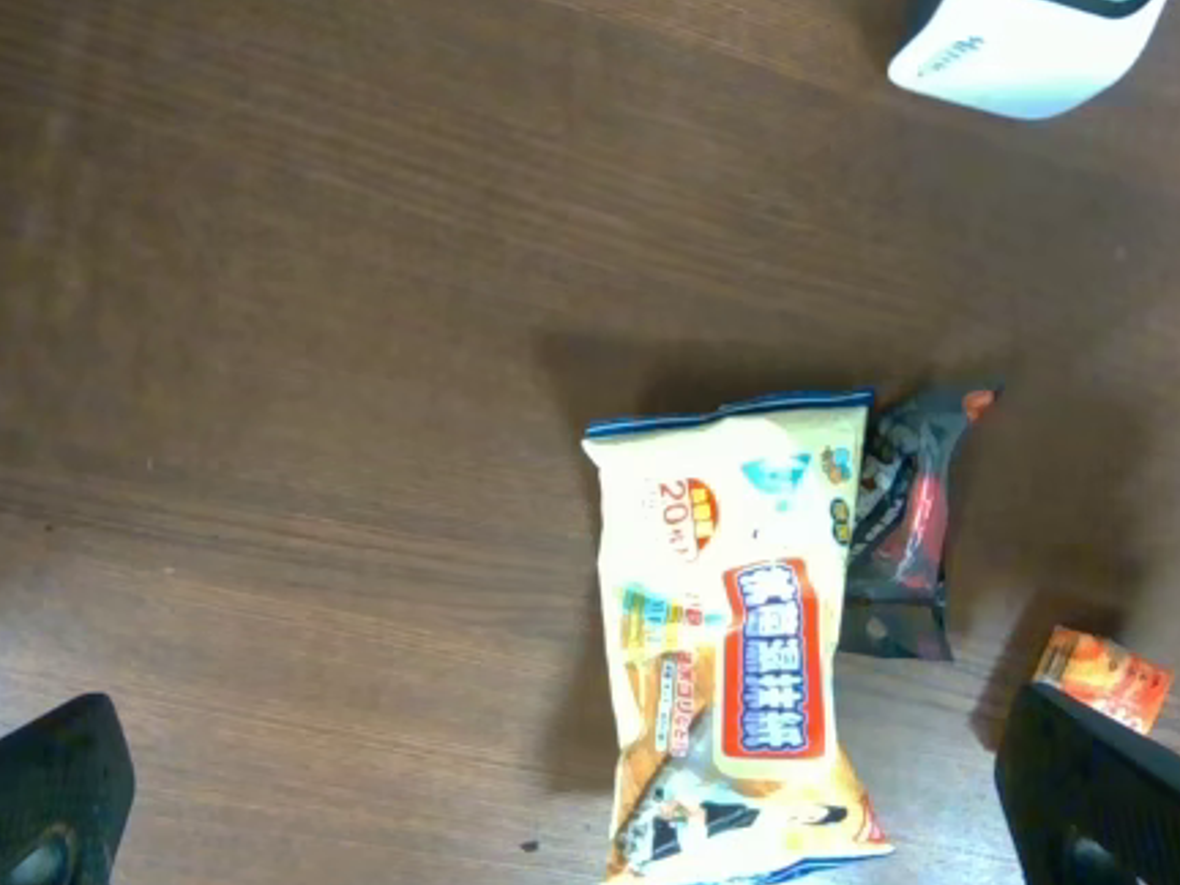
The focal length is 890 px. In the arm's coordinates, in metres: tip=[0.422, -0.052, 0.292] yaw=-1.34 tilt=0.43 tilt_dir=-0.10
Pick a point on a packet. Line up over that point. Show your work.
Packet: pixel (891, 626)
Spot straight below the gripper: (467, 468)
Offset right in the image ~ 0.197 m
Offset up in the image ~ -0.073 m
Image right, in the arm's axes = (cos(yaw), sin(yaw)) = (cos(-1.34), sin(-1.34)) = (0.229, -0.973)
Image up, in the arm's axes = (-sin(yaw), cos(yaw)) = (0.973, 0.229)
Move = offset right * image right + offset up * image up = 0.197 * (0.229, -0.973) + (-0.073) * (0.973, 0.229) = (-0.026, -0.208) m
New position = tip + move = (0.422, -0.052) + (-0.026, -0.208) = (0.396, -0.260) m
Distance to move = sqrt((-0.026)**2 + (-0.208)**2) = 0.210 m
Lined up already (within 0.02 m)? 0.210 >= 0.02, so no
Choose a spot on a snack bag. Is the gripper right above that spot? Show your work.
Snack bag: pixel (741, 815)
Spot straight below the gripper: (467, 468)
Offset right in the image ~ 0.109 m
Offset up in the image ~ -0.136 m
Image right, in the arm's axes = (cos(yaw), sin(yaw)) = (cos(-1.34), sin(-1.34)) = (0.229, -0.973)
Image up, in the arm's axes = (-sin(yaw), cos(yaw)) = (0.973, 0.229)
Move = offset right * image right + offset up * image up = 0.109 * (0.229, -0.973) + (-0.136) * (0.973, 0.229) = (-0.107, -0.137) m
New position = tip + move = (0.422, -0.052) + (-0.107, -0.137) = (0.315, -0.189) m
Distance to move = sqrt((-0.107)**2 + (-0.137)**2) = 0.174 m
Lined up (within 0.02 m)? 0.174 >= 0.02, so no
